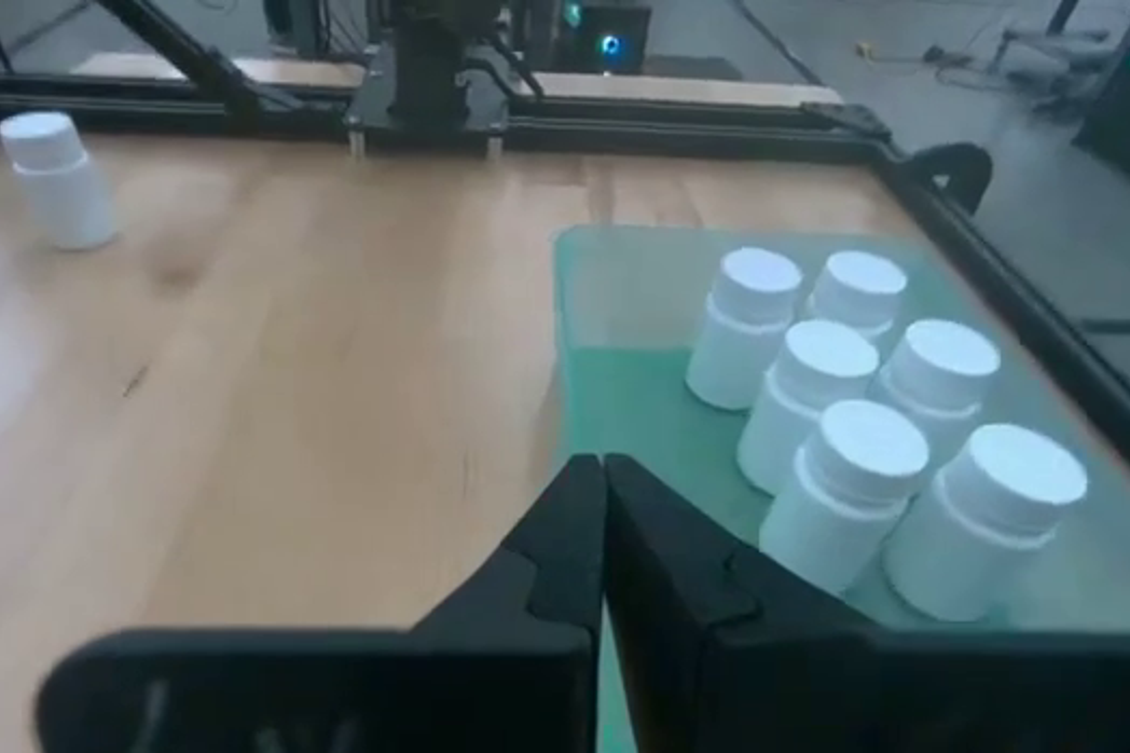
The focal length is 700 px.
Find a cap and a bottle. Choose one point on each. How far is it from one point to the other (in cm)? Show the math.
Cap: pixel (758, 283), depth ~ 30.1 cm
Bottle: pixel (848, 488), depth ~ 23.2 cm
Difference across the image ~ 7.8 cm
Depth difference = 30.1 - 23.2 = 6.9 cm
Total distance = sqrt(difference across the image**2 + depth difference**2) = sqrt(7.8**2 + 6.9**2) = 10.4 cm
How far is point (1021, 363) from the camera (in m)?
0.384
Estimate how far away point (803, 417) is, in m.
0.268
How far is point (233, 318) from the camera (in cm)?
37.3
